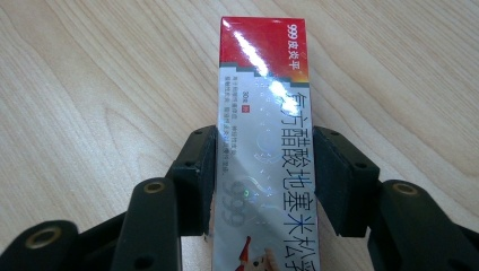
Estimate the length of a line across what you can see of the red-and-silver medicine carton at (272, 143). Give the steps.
Physical size ≈ 3.5 cm
Endpoints: (218, 143), (312, 143)
Size in pixels = 312 - 218 = 94 px
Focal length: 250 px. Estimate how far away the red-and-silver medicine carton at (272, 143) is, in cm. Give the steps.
Depth = focal length × physical size / size in pixels = 250 × 3.5 / 94 = 9.3 cm
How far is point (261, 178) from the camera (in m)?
0.090
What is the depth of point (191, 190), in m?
0.072
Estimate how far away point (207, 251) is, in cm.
10.9
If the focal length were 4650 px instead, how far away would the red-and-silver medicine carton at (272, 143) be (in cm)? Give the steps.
Depth = focal length × physical size / size in pixels = 4650 × 3.5 / 94 = 173.1 cm
